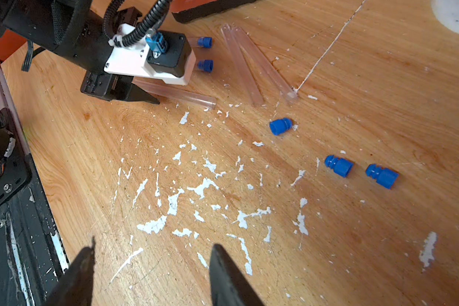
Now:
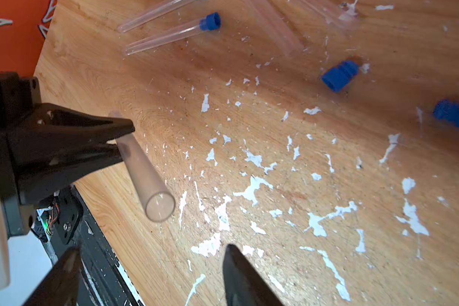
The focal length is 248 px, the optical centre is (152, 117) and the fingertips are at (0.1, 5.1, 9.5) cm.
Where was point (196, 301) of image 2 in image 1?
[127, 270]
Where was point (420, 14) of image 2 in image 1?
[329, 107]
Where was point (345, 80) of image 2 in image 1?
[282, 130]
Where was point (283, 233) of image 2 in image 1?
[217, 222]
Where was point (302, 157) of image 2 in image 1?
[244, 171]
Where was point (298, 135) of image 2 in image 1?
[245, 157]
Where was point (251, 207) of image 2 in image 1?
[198, 200]
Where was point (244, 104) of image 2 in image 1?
[213, 127]
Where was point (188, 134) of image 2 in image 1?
[163, 137]
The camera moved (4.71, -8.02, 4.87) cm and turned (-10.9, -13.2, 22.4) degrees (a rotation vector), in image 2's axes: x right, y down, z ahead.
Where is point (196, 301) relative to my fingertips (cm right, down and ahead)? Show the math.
Same point in image 1: (127, 270)
Lens distortion: small
Corrected for the turn = (127, 270) rotated by (10.9, 13.2, -22.4) degrees = (231, 203)
Shift in y = 203 - 301 = -98 px
Pixels from centre = 203 - 117 = 86 px
Depth = (focal length · move down - pixels from centre · move ahead) / shift = (248 · (-8.02) - 86 · 4.87) / (-98) = (-1988.96 - 418.82) / (-98) = -2407.78 / (-98) = 24.6 cm
Right of the camera ≈ 4.3 cm
Down from the camera ≈ 17.0 cm
Offset = (right, down, depth) - fingertips = (4.3, 17.0, 24.6) - (0.1, 5.1, 9.5) = (4.2, 11.9, 15.1) cm
Between the fingers? no
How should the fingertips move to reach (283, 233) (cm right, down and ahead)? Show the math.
Same point in image 1: (217, 222)
Lens distortion: small
Corrected for the turn = (217, 222) rotated by (10.9, 13.2, -22.4) degrees = (306, 134)
Shift in y = 134 - 233 = -99 px
Pixels from centre = 134 - 117 = 17 px
Depth = (focal length · move down - pixels from centre · move ahead) / shift = (248 · (-8.02) - 17 · 4.87) / (-99) = (-1988.96 - 82.79) / (-99) = -2071.75 / (-99) = 20.9 cm
Right of the camera ≈ 11.0 cm
Down from the camera ≈ 9.1 cm
Offset = (right, down, depth) - fingertips = (11.0, 9.1, 20.9) - (0.1, 5.1, 9.5) = (10.9, 4.0, 11.4) cm
Between the fingers? no
